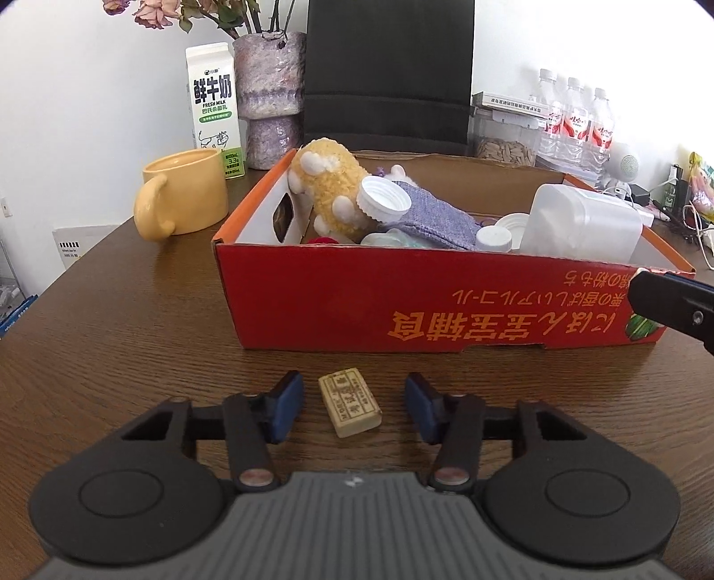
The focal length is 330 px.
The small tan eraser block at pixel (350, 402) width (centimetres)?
2.3 centimetres

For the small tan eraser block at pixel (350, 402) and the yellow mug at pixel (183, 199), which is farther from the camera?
the yellow mug

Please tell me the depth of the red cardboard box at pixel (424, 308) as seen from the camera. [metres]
0.168 metres

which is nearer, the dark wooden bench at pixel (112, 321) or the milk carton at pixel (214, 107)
the dark wooden bench

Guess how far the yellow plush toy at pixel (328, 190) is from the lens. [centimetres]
26.2 centimetres

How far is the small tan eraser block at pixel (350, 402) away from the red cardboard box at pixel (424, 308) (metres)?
0.060 metres

